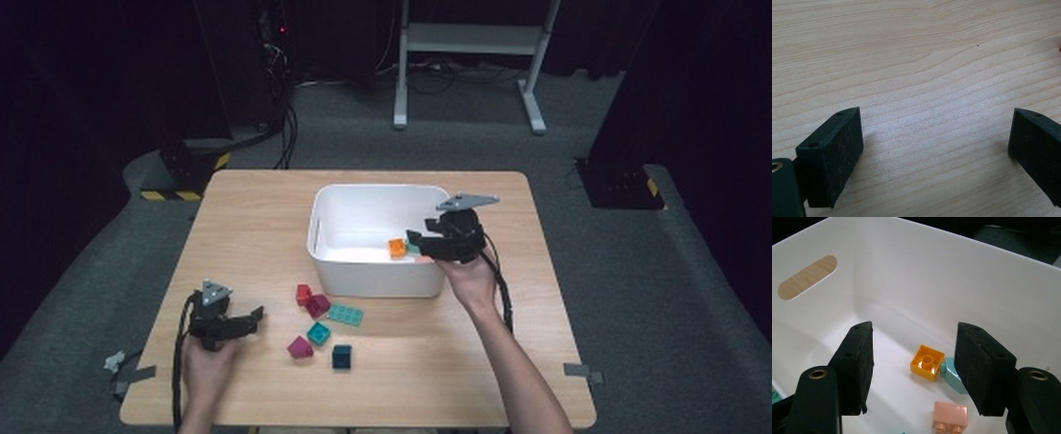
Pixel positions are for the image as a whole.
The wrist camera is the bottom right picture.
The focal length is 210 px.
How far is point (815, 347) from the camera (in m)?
0.297
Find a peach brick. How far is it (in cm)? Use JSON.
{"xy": [951, 418], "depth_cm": 19.8}
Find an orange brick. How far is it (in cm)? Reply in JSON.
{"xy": [927, 361], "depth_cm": 25.5}
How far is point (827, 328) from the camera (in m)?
0.306
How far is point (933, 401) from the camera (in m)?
0.241
